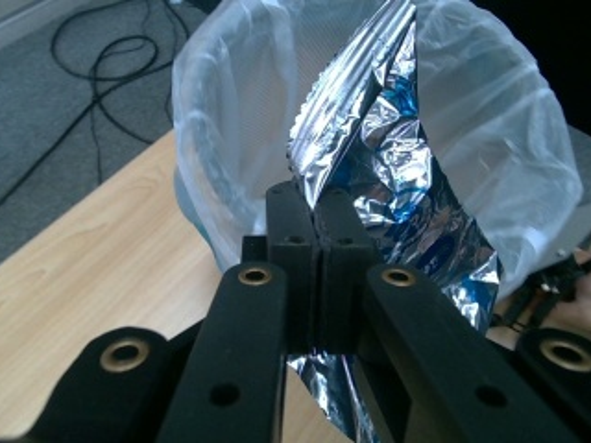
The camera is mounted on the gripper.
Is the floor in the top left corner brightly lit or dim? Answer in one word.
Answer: Dim
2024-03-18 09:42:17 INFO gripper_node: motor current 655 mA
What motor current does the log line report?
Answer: The log line reports a motor current of 655 mA.
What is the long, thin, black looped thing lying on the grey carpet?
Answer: A black cable
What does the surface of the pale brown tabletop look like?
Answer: It has a light wood-grain look.
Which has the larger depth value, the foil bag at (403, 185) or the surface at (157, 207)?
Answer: the surface at (157, 207)
